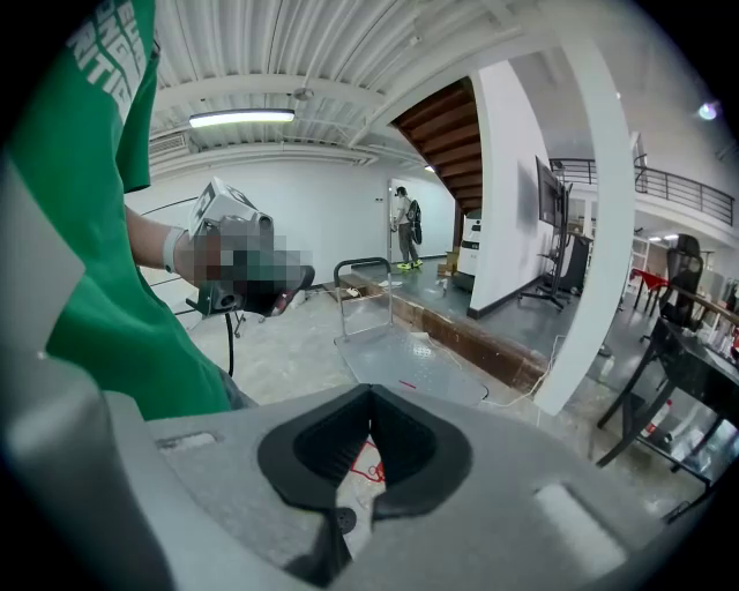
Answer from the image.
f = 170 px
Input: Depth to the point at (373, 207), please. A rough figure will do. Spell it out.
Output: three hundred fifty-two centimetres
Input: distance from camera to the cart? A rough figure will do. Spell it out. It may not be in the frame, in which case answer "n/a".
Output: one hundred seventeen centimetres
